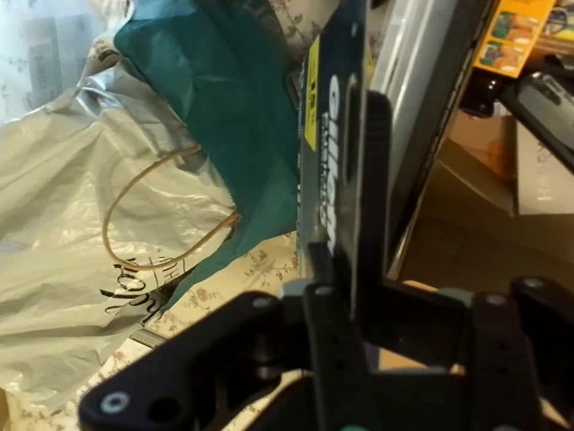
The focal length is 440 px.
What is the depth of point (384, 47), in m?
0.301
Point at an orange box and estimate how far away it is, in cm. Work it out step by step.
Pixel: (515, 36)
Endpoints: (490, 22), (536, 43)
Size in the image = sqrt((536 - 490)^2 + (43 - 22)^2) = 51 px
Physical size ≈ 4.5 cm
Distance from the camera = focal length * physical size / size in the image = 440 * 4.5 / 51 = 38.8 cm
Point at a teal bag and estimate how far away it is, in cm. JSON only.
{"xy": [225, 101], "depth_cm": 36.9}
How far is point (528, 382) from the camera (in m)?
0.081
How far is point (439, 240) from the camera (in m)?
0.573
